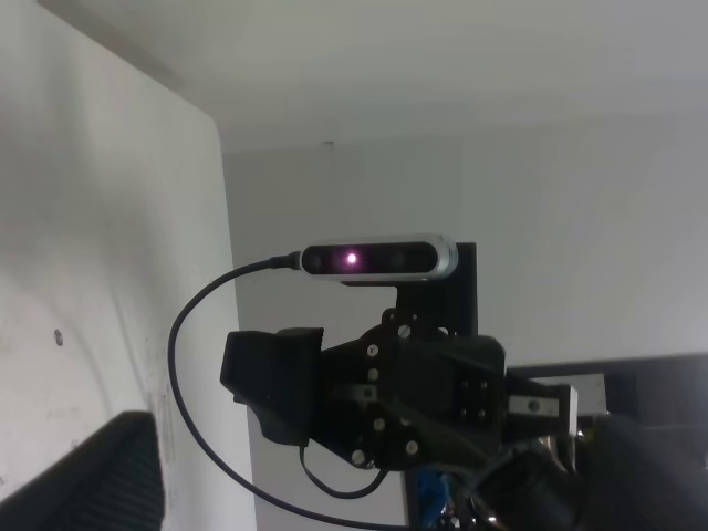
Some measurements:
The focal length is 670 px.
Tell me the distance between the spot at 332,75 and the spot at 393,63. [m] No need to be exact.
0.07 meters.

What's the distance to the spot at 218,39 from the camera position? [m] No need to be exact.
0.61 meters.

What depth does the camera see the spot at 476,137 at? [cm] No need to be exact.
106 centimeters.

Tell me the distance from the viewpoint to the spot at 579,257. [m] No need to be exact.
1.07 meters.

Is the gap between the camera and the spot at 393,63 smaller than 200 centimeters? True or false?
True.

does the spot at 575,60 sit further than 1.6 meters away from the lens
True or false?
False.

